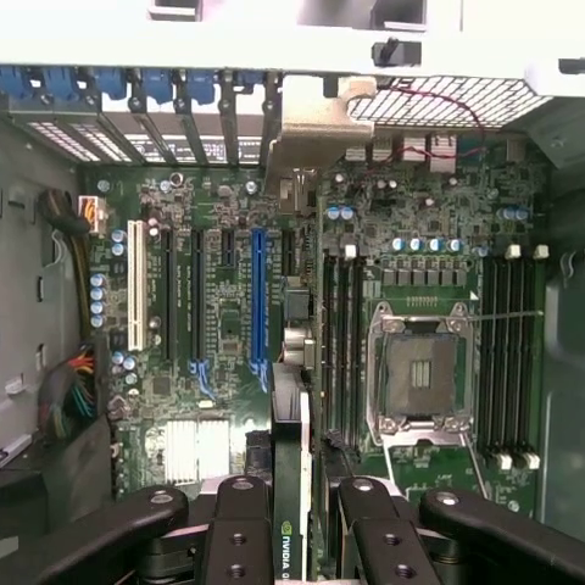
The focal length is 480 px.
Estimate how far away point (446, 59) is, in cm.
18.2
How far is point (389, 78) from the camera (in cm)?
18.9
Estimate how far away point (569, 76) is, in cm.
20.0
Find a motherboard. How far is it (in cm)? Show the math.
Pixel: (396, 287)
Edge pixels: (94, 327), (541, 327)
Span in the image = 541 - 94 = 447 px
Real span ≈ 31.5 cm
Distance = focal length · real span / span in the image = 480 · 31.5 / 447 = 33.8 cm
